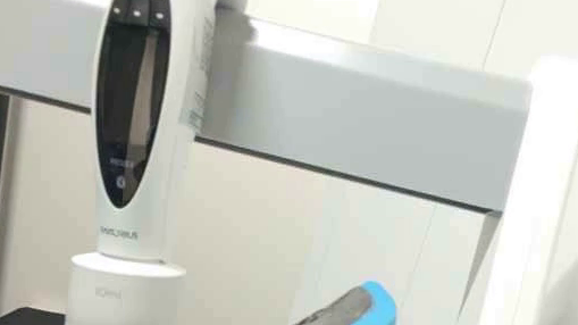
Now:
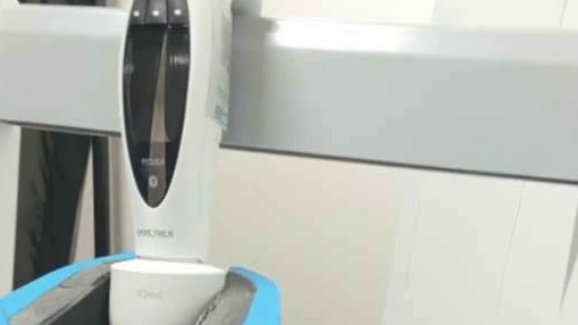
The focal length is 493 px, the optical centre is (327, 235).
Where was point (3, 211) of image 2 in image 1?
out of view
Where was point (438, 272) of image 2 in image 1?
[348, 282]
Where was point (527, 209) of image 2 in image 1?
[435, 232]
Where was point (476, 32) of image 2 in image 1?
[413, 61]
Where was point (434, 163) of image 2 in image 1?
[362, 175]
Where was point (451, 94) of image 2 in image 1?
[385, 114]
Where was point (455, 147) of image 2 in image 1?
[383, 163]
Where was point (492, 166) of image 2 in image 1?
[413, 186]
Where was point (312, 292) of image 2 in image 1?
[218, 293]
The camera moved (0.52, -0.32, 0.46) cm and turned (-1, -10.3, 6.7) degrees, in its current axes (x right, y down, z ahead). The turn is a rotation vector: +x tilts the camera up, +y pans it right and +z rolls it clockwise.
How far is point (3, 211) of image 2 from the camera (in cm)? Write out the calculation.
Same point in image 1: out of view, so can't triangulate
Depth by eye ≈ 23.7 cm
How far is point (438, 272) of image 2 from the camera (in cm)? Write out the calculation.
Same point in image 1: (348, 282)
Lens distortion: small
Corrected for the turn = (348, 282) rotated by (1, 10.3, -6.7) degrees = (443, 266)
Disparity in y = 266 − 272 = -6 px, too small to triangulate
Depth by eye ≈ 39.0 cm
